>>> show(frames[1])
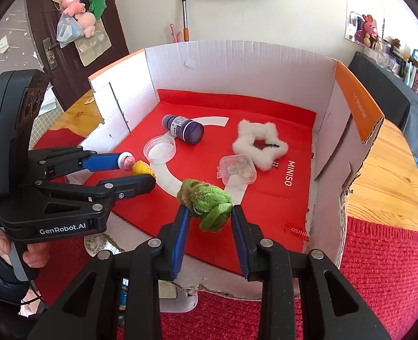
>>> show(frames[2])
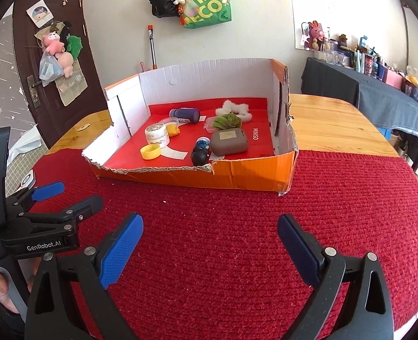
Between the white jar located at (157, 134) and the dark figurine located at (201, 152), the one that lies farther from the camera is the white jar.
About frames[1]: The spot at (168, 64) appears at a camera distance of two hundred twenty-four millimetres.
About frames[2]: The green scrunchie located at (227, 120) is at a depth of two hundred forty millimetres.
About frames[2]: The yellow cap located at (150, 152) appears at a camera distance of two hundred thirty-one millimetres.
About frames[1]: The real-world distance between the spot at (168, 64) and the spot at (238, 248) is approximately two hundred sixty-one millimetres.
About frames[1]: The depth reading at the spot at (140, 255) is sixty-four millimetres.
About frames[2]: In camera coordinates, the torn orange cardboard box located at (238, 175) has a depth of one hundred fifty-four millimetres.
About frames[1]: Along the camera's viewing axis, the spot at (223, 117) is two hundred thirty-nine millimetres out.
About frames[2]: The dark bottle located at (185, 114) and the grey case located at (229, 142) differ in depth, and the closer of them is the grey case.
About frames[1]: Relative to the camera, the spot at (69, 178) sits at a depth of one hundred fifty-four millimetres.
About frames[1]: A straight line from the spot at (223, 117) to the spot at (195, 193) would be one hundred fifty-nine millimetres long.
